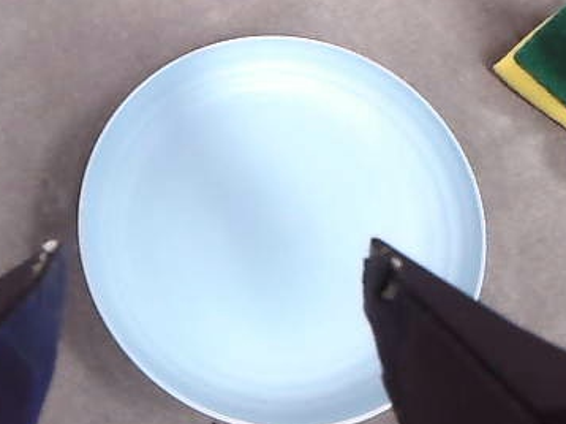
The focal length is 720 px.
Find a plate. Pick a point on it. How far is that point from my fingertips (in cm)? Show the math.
Where the fingertips would meet: at (221, 292), depth ≈ 12.3 cm
Plate: at (244, 177), depth ≈ 38.5 cm
Ahead = object depth - fingertip depth = 38.5 - 12.3 = 26.2 cm
Right of the fingertips ≈ 1.4 cm
Down from the fingertips ≈ 0.2 cm
Total distance = √(ahead² + right² + down²) = √(26.2² + 1.4² + 0.2²) = 26.2 cm
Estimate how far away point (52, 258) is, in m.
0.120
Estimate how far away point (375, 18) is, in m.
0.439
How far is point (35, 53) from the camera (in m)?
0.423
